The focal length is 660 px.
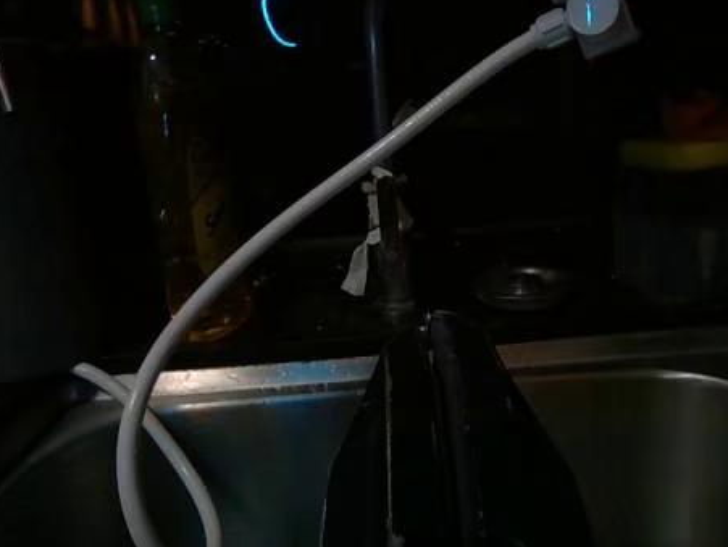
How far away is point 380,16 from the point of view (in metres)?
0.45

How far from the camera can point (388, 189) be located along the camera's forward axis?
1.498 ft

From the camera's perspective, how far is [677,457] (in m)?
0.45

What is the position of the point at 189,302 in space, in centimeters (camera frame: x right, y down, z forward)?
(-9.9, 1.6, 37.3)

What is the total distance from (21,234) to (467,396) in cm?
45.0

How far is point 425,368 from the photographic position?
86mm

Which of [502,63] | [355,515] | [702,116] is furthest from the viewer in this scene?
[702,116]

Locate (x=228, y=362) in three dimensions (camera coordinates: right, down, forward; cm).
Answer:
(-10.3, 6.7, 50.2)

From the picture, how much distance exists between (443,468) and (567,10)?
335 mm

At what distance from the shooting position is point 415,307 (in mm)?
526

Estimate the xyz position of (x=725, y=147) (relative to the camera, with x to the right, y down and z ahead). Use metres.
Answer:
(0.254, -0.089, 0.449)

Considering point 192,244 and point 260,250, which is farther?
point 192,244

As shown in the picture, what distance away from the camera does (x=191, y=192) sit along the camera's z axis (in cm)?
48.0

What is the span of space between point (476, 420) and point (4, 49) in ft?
1.47

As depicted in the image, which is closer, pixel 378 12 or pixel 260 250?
pixel 260 250

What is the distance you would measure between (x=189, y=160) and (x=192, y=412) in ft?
0.60

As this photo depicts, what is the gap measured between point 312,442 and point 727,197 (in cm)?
34.7

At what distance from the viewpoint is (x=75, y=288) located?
0.49m

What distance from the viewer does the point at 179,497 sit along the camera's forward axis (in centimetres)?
48.1

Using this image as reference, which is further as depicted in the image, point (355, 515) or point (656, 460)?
point (656, 460)

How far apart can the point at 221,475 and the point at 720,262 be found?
398 mm

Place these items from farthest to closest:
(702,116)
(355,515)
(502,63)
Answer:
(702,116) → (502,63) → (355,515)

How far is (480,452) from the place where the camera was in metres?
0.07
